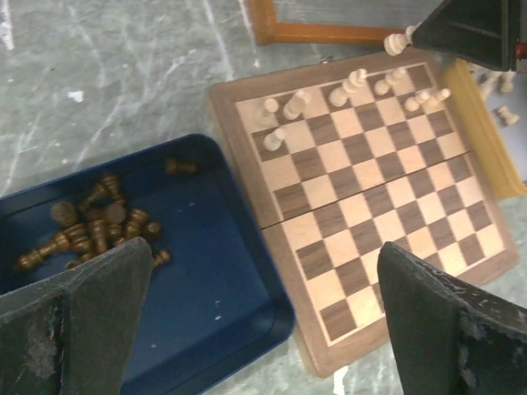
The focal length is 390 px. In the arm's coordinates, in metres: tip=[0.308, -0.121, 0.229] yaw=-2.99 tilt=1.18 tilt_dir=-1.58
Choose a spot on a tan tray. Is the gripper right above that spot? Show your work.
Tan tray: at (477, 135)
Spot straight below the gripper: (186, 281)
Gap right in the picture ≈ 0.321 m
Gap up in the picture ≈ 0.177 m
Picture right, in the arm's axes = (cos(yaw), sin(yaw)) = (cos(-2.99), sin(-2.99)) = (-0.989, -0.151)
Picture up, in the arm's axes = (-sin(yaw), cos(yaw)) = (0.151, -0.989)
Move = gap right × picture right + gap up × picture up = 0.321 × (-0.989, -0.151) + 0.177 × (0.151, -0.989) = (-0.291, -0.224) m
Goal = tip + move = (0.308, -0.121) + (-0.291, -0.224) = (0.017, -0.345) m
Length of the move = √((-0.291)² + (-0.224)²) = 0.367 m
Lined up (within 0.02 m)? 0.367 ≥ 0.02, so no
